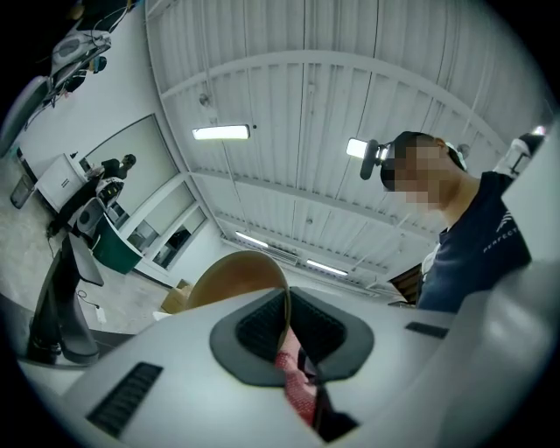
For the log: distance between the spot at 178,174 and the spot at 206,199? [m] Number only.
1.130
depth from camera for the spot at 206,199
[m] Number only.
3.804
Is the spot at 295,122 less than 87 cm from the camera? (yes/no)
no
